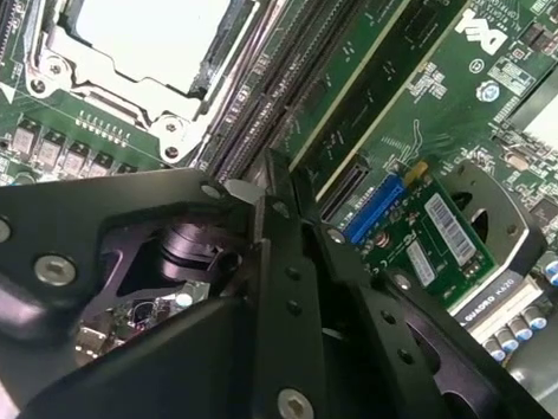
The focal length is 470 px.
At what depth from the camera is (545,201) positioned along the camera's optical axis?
0.21 m

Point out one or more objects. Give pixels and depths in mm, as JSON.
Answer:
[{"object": "processor plate", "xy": [150, 10], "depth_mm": 152}]

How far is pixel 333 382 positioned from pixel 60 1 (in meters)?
0.15

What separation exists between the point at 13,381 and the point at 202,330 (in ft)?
0.10

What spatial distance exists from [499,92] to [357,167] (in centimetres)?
6.0

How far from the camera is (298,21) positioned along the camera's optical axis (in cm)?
16.2

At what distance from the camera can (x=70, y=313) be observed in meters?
0.07

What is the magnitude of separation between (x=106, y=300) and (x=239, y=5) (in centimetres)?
10.7

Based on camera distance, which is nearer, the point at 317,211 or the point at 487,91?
the point at 317,211

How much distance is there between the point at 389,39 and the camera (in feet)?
0.54

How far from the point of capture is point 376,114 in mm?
153

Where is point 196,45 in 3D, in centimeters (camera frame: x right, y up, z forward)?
(-2.9, 5.7, 16.0)

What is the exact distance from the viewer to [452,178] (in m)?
0.17

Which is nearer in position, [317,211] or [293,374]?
[293,374]

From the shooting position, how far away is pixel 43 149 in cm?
17.7

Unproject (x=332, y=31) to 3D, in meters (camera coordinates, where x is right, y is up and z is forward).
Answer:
(0.019, 0.062, 0.164)

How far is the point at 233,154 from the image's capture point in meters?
0.19

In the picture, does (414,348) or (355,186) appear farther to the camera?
(355,186)
